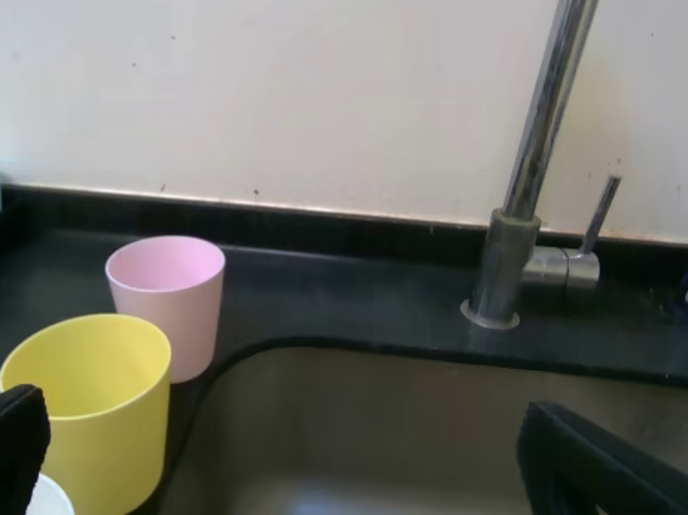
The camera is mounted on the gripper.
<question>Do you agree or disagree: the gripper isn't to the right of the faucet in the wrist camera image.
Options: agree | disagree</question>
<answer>agree</answer>
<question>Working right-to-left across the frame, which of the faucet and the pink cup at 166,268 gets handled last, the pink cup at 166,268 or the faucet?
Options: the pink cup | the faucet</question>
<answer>the pink cup</answer>
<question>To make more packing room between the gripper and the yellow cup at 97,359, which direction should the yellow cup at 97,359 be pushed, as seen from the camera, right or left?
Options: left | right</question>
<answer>left</answer>
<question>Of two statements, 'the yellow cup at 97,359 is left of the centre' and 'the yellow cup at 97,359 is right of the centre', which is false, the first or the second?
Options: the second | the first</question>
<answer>the second</answer>
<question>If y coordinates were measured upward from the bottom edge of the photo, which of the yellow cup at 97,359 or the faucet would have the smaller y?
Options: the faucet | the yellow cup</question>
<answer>the yellow cup</answer>
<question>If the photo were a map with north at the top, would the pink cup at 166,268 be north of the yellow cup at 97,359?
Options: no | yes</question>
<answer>yes</answer>
